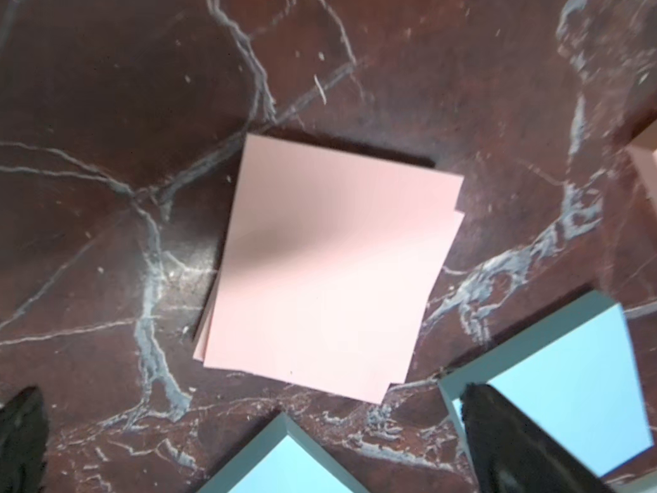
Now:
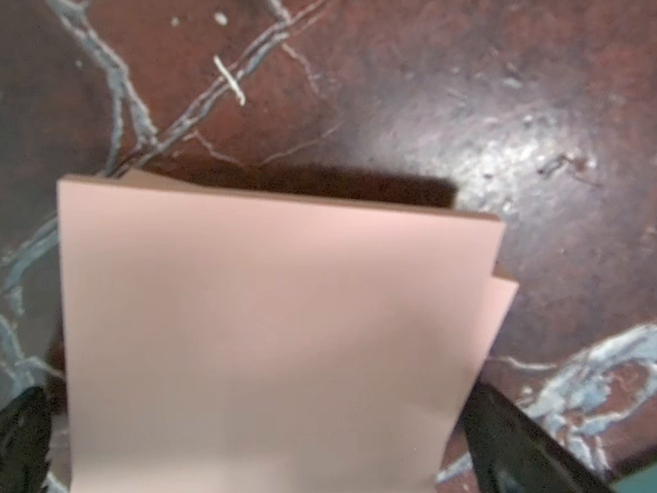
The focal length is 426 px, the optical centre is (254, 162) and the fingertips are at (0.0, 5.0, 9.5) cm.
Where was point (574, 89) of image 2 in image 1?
[483, 117]
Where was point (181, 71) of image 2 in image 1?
[295, 81]
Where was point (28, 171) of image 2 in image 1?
[197, 127]
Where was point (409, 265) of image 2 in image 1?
[420, 199]
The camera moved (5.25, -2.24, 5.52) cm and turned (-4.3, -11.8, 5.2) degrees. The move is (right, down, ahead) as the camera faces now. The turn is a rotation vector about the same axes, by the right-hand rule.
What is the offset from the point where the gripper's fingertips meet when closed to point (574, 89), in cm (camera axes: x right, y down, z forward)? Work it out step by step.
Match in image 1: (483, 117)
Lens distortion: small
Corrected for the turn = (483, 117) rotated by (4.3, 11.8, -5.2) degrees = (609, 46)
Shift in y = 46 - 89 = -43 px
Pixels from centre = 46 - 162 = -116 px
Depth = (focal length × move down - pixels from centre × move ahead) / shift = (426 × (-2.24) - (-116) × 5.52) / (-43) = (-954.24 - (-640.32)) / (-43) = -313.92 / (-43) = 7.3 cm
Right of the camera = (x - centre x) × depth / focal length = (574 - 254) × 7.3 / 426 = 5.5 cm
Down from the camera = (y - centre y) × depth / focal length = (89 - 162) × 7.3 / 426 = -1.3 cm
From the fingertips = (right, down, depth) - fingertips = (5.5, -1.3, 7.3) - (0.0, 5.0, 9.5) = (5.5, -6.3, -2.2) cm
Would the fingertips close on that exact spot? no
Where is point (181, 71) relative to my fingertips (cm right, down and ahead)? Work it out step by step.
Match in image 1: (295, 81)
Lens distortion: small
Corrected for the turn = (295, 81) rotated by (4.3, 11.8, -5.2) degrees = (379, 35)
Shift in x = 379 - 181 = 198 px
Pixels from centre = 379 - 254 = 125 px
Depth = (focal length × move right - pixels from centre × move ahead) / shift = (426 × 5.25 - 125 × 5.52) / 198 = (2236.5 - 690) / 198 = 1546.5 / 198 = 7.8 cm
Right of the camera = (x - centre x) × depth / focal length = (181 - 254) × 7.8 / 426 = -1.3 cm
Down from the camera = (y - centre y) × depth / focal length = (71 - 162) × 7.8 / 426 = -1.7 cm
From the fingertips = (right, down, depth) - fingertips = (-1.3, -1.7, 7.8) - (0.0, 5.0, 9.5) = (-1.3, -6.7, -1.7) cm
Would the fingertips close on that exact spot? no
